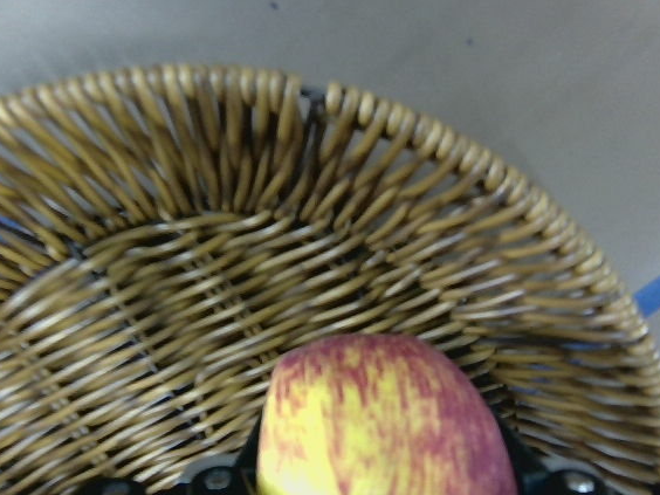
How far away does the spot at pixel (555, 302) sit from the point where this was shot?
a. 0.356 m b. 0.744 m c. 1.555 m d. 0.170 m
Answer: d
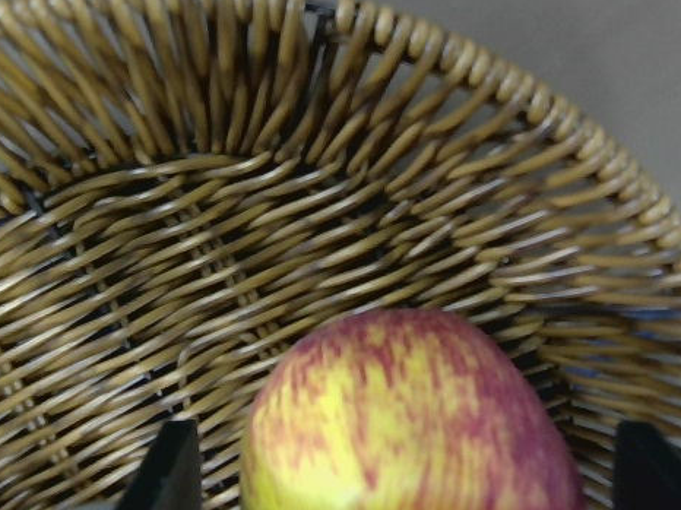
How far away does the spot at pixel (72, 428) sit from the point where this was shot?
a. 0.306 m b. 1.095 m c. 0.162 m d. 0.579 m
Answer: c
